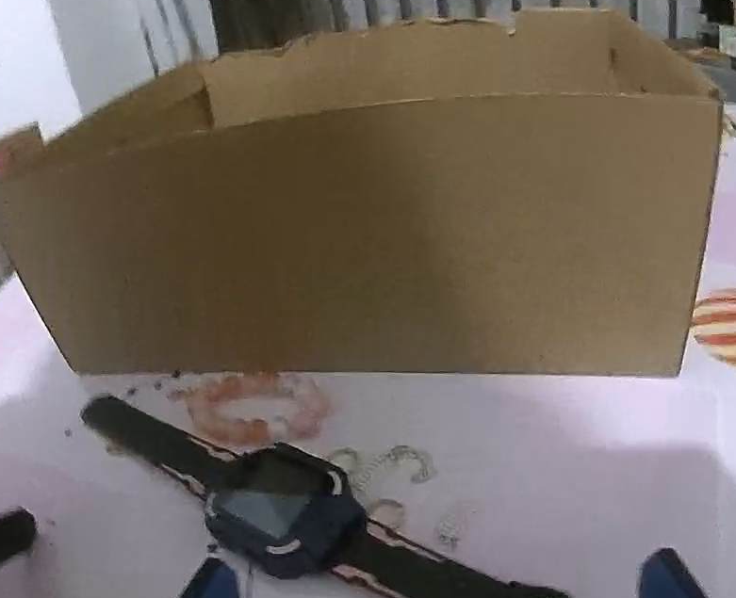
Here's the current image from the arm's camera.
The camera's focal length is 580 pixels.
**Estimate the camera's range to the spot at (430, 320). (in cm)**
about 22.6 centimeters

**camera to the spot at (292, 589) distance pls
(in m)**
about 0.172 meters

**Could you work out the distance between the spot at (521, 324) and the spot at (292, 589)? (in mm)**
about 129 millimeters

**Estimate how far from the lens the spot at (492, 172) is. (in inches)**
about 7.1 inches

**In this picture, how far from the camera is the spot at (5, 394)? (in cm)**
about 31.2 centimeters

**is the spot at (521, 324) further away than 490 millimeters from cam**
no

